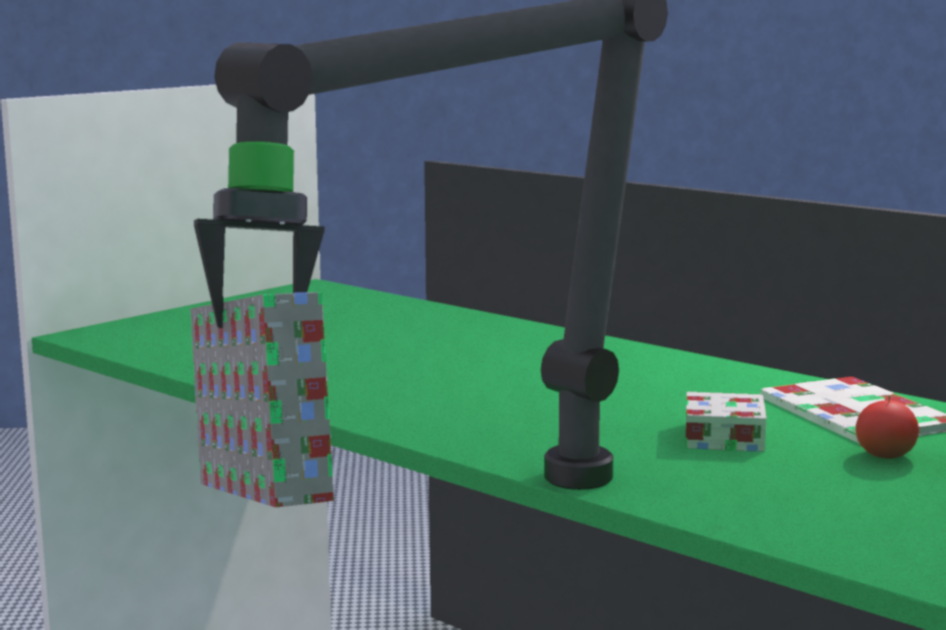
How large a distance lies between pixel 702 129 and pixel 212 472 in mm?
4020

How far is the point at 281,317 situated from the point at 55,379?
4.796ft

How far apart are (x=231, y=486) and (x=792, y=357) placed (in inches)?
61.05

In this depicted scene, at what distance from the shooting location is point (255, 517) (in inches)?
117.50

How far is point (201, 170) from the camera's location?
2.743 metres

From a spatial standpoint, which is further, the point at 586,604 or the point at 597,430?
the point at 586,604

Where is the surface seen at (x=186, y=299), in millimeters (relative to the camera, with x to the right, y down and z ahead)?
(-565, -30, 2763)

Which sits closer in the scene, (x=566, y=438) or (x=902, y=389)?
(x=566, y=438)

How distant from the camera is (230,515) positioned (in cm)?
293.0

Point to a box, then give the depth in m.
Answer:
(264, 399), 1.246 m

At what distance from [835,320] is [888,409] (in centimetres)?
79.0

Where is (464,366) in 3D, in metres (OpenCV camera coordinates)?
(-0.014, 0.085, 2.308)

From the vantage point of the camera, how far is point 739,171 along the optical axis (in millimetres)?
5271

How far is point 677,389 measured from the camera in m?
2.172

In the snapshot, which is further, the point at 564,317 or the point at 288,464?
the point at 564,317

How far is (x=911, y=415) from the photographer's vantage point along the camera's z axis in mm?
1824

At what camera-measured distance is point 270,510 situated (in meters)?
3.013

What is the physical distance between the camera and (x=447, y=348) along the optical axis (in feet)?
7.946
